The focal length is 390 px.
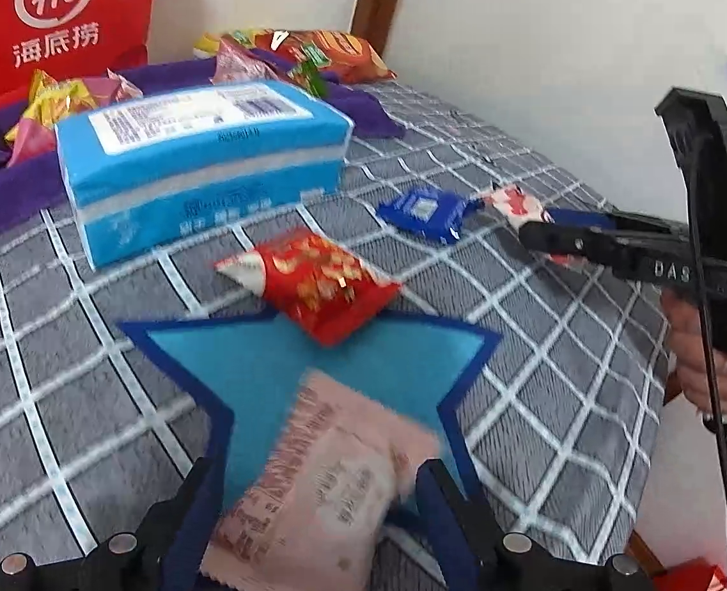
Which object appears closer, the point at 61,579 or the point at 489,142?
the point at 61,579

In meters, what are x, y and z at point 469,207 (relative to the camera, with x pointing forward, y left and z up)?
(0.258, -0.073, 0.061)

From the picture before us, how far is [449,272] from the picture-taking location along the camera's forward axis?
0.216 metres

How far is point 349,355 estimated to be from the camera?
158 mm

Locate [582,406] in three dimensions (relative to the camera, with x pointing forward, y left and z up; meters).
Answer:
(0.177, -0.116, -0.052)

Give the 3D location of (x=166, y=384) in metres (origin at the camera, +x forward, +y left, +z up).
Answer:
(0.128, 0.072, -0.031)

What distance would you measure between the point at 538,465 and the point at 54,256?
0.256m

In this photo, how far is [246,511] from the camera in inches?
3.89

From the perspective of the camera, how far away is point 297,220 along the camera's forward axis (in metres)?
0.218

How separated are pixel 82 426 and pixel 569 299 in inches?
10.99

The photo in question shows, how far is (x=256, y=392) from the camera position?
0.135 metres

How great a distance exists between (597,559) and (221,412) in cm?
16.7

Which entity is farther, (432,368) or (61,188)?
(61,188)

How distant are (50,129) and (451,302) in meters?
0.274

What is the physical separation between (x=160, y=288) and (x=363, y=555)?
0.138m

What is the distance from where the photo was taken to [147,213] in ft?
0.541

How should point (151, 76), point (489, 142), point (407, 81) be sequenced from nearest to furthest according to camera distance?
point (151, 76), point (489, 142), point (407, 81)

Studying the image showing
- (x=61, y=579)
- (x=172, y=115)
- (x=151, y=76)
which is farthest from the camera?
(x=151, y=76)

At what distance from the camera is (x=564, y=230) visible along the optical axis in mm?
200

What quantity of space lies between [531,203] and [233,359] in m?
0.198

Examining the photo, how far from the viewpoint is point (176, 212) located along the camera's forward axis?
0.176 meters

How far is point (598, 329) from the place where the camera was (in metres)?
0.232

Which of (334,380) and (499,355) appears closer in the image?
(334,380)
